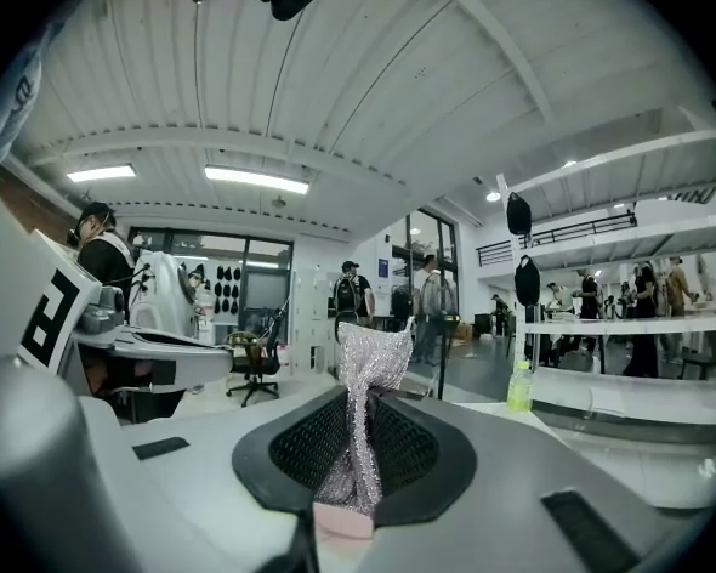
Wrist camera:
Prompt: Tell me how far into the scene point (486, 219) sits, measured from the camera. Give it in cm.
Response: about 471.1 cm

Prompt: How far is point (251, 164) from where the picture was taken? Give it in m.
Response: about 1.946 m

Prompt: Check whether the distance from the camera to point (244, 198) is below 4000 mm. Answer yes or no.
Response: yes

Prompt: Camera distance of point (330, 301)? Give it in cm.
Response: about 347.1 cm

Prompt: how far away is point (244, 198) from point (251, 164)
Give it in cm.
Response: about 93.0 cm

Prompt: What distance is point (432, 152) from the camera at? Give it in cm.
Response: about 182.4 cm

